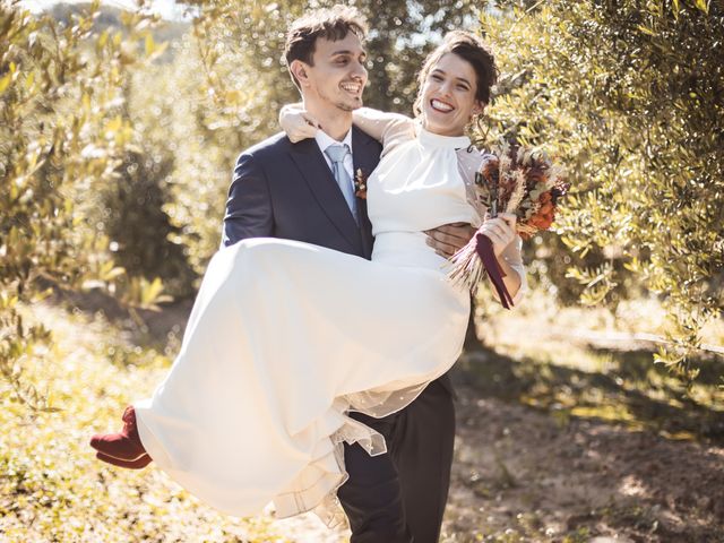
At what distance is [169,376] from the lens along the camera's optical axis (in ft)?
9.18

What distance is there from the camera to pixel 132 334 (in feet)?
41.5

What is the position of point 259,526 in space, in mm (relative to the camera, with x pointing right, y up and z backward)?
(-675, -1681, -4879)

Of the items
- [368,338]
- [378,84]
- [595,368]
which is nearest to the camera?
[368,338]

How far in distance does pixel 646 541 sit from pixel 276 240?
3485 millimetres

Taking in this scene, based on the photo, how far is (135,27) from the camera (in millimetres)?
2676

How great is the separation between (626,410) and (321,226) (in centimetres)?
550

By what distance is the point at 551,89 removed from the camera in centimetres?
360

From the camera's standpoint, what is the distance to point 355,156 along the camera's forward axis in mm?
3689

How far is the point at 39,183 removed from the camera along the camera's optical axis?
2.88 meters

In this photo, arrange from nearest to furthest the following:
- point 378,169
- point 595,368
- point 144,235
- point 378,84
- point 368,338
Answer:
point 368,338 → point 378,169 → point 378,84 → point 595,368 → point 144,235

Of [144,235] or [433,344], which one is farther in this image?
[144,235]

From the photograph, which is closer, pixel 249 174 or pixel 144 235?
pixel 249 174

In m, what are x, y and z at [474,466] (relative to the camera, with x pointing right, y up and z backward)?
(1.01, -1.76, -6.66)

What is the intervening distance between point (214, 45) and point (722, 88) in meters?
2.27

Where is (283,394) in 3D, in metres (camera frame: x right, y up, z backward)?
(-0.30, -0.47, -2.85)

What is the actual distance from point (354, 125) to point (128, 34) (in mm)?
1424

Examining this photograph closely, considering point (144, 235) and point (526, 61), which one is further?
point (144, 235)

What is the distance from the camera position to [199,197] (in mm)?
11008

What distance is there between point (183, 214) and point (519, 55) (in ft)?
27.4

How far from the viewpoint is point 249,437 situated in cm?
277

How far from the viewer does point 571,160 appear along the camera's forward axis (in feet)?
12.5

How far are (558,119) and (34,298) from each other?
2.52 meters
